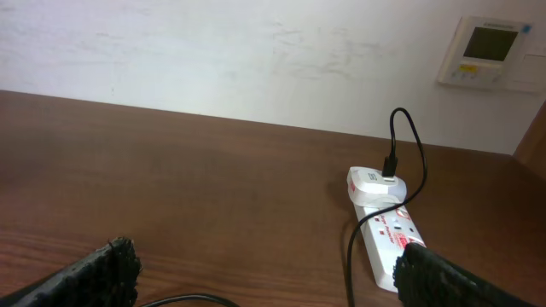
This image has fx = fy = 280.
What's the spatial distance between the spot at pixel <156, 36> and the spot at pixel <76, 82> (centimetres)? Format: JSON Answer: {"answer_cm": 22.1}
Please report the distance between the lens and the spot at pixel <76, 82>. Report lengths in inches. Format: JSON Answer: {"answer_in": 23.8}
